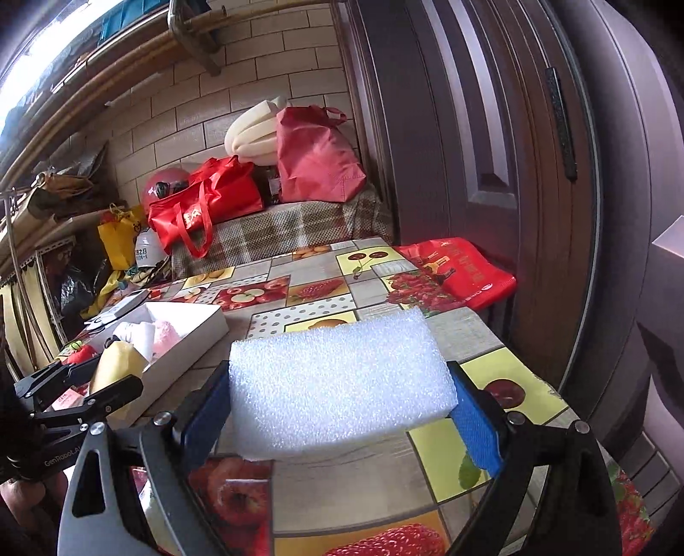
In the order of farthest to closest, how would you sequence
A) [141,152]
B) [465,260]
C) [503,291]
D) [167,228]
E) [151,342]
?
[141,152]
[167,228]
[465,260]
[503,291]
[151,342]

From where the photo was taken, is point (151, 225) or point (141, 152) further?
point (141, 152)

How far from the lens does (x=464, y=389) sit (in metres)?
0.086

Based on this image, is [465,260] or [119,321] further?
[465,260]

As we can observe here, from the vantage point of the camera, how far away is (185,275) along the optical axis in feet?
2.653

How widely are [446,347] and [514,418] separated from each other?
0.197 meters

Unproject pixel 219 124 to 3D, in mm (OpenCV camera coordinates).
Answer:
(-527, -730, 913)

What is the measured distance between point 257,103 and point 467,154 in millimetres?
890

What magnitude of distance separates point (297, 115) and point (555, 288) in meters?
0.836

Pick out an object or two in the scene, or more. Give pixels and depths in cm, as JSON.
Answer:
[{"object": "white foam block", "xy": [340, 381], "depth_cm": 9.9}, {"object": "red bag", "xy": [458, 272], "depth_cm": 63.4}, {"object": "dark door", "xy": [513, 150], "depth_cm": 41.2}]

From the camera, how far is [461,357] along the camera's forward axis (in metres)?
0.233

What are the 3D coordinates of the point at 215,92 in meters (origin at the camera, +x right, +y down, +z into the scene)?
(-0.561, -0.895, 0.846)

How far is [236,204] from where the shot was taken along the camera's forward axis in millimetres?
752

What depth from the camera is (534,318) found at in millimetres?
459

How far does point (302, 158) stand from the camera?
71.4 cm

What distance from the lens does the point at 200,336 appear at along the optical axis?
31.4 centimetres

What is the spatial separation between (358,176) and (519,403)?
2.215 ft

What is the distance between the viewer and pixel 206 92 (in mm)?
837
